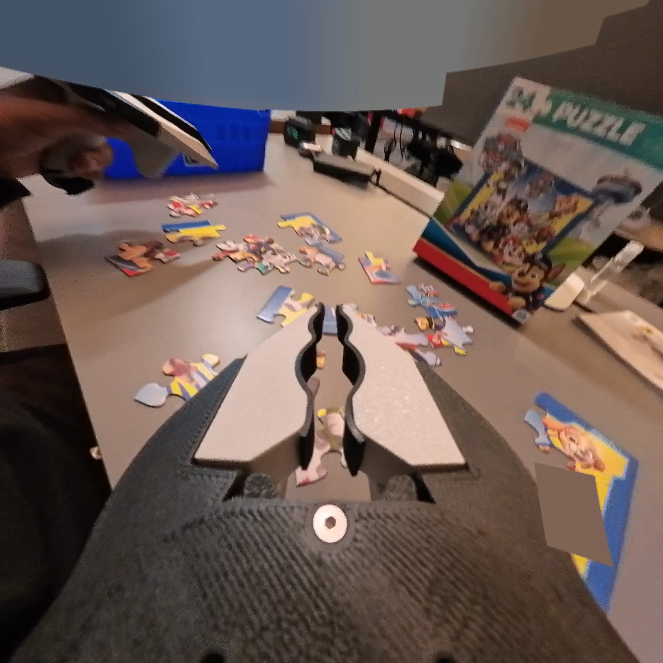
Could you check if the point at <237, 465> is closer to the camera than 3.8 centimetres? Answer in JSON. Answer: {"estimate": false}
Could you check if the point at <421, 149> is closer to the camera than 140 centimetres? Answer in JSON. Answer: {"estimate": false}
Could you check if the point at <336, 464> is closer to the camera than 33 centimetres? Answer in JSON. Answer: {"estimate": true}
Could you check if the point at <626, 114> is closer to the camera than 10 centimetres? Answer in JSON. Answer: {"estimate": false}
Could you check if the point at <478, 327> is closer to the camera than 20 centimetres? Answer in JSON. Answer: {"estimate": false}
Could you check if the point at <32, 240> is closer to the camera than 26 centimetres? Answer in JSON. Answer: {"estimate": false}
